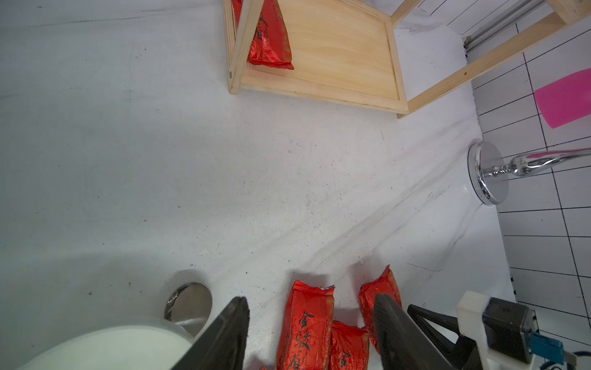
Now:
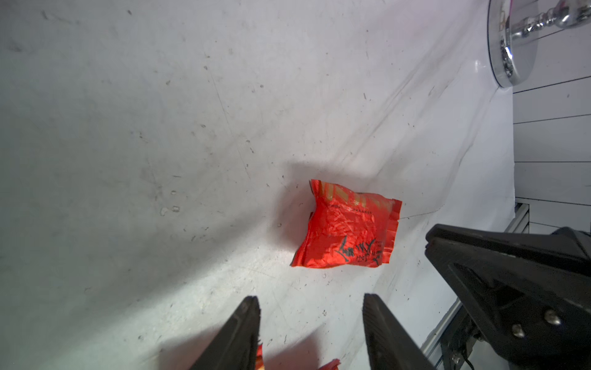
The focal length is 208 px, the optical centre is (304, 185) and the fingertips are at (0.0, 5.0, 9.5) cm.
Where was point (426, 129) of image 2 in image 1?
[427, 214]
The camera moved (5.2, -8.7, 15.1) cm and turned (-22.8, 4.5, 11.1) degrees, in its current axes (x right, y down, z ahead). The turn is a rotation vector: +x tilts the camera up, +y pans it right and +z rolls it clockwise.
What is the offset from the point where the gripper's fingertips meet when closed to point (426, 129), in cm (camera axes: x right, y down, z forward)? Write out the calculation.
Same point in image 1: (427, 214)
Lens distortion: small, but non-square pixels can throw off triangulation
Estimated depth ~ 22.8 cm
Right of the camera ~ 13.3 cm
Down from the camera ~ -5.8 cm
From the fingertips = (right, down, depth) - fingertips = (13.3, -5.8, 22.8) - (0.0, 5.0, 9.5) = (13.3, -10.8, 13.3) cm
Between the fingers? no
